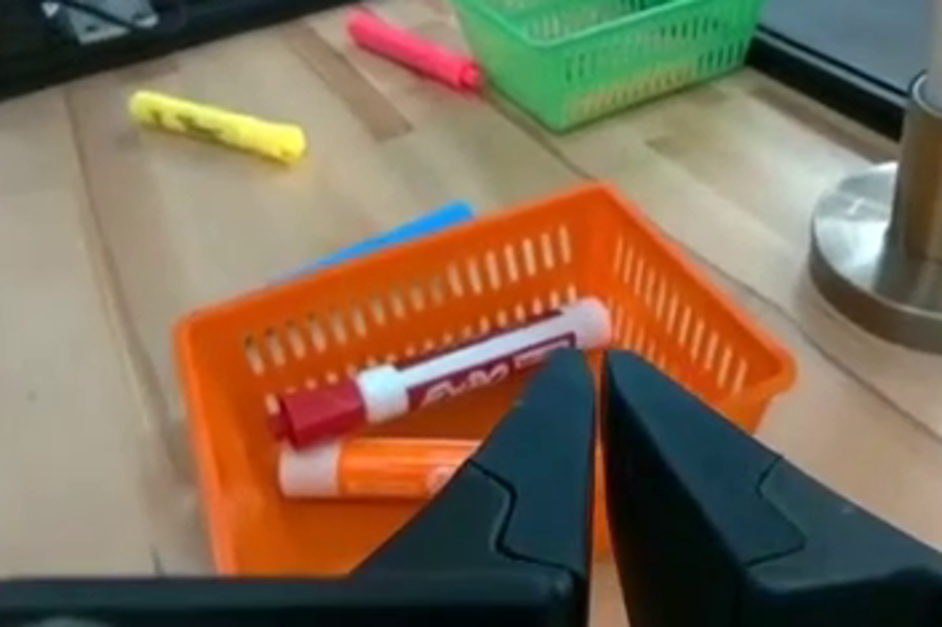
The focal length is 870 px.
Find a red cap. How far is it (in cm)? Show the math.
Location: (321, 412)
Opposite edges: (272, 426), (363, 404)
Size in pixels = sqrt((363 - 272)^2 + (426 - 404)^2) = 94 px
Real size: about 3.1 cm
Distance from the camera = focal length * real size / size in pixels = 870 * 3.1 / 94 = 28.7 cm
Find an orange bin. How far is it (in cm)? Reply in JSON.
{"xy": [457, 284], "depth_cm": 29.9}
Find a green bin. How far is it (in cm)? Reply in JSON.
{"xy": [593, 49], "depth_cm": 42.6}
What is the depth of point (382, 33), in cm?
54.0
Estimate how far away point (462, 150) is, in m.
0.45
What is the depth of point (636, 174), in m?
0.42
